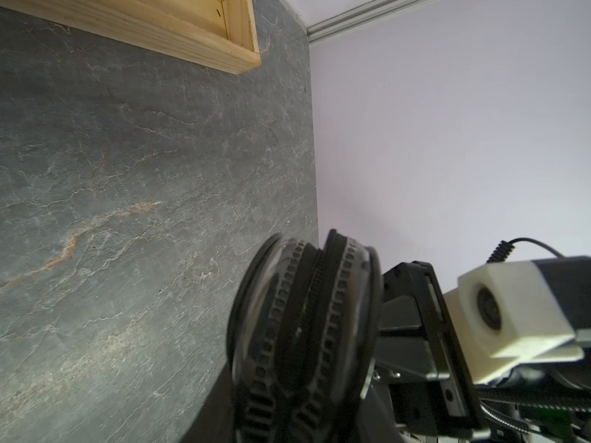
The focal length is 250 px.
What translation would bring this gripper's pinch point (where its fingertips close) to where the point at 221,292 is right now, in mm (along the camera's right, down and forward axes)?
(-112, 55, 292)

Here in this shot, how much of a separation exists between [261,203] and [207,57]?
24.0 centimetres

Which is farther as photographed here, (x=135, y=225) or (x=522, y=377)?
(x=135, y=225)

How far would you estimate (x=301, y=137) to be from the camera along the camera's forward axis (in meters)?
0.647

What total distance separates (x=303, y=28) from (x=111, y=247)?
689 mm

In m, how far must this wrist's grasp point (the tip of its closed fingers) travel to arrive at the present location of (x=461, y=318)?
0.112

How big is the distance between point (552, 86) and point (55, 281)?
886 millimetres

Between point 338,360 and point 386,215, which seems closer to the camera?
point 338,360

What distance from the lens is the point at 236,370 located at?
0.212ft

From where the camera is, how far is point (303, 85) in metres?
0.659

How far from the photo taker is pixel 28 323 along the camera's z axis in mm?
191

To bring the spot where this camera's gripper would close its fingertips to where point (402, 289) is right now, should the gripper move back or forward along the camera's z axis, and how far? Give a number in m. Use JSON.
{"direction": "forward", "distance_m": 0.068}

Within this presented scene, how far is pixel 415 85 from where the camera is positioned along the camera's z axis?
2.113 ft

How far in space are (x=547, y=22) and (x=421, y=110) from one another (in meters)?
0.262

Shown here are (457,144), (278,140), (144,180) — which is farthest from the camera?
(457,144)

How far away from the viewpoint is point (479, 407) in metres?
0.129

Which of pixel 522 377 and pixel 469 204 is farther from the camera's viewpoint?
pixel 469 204

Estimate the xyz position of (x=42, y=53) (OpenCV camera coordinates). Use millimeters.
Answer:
(-213, -132, 197)

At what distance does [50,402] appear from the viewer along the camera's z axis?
8.03 inches

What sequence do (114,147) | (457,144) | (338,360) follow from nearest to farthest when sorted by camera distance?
(338,360) < (114,147) < (457,144)

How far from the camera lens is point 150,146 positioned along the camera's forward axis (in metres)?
0.283

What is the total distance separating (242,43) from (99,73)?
0.220 metres

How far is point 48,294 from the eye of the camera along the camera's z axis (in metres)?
0.203

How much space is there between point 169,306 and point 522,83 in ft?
2.636

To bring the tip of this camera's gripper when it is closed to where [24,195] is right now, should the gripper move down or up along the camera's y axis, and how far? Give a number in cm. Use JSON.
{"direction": "up", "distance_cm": 6.9}

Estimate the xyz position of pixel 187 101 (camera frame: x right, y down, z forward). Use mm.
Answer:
(-147, -152, 327)

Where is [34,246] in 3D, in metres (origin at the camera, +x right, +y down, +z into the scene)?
(-0.214, 0.019, 0.194)
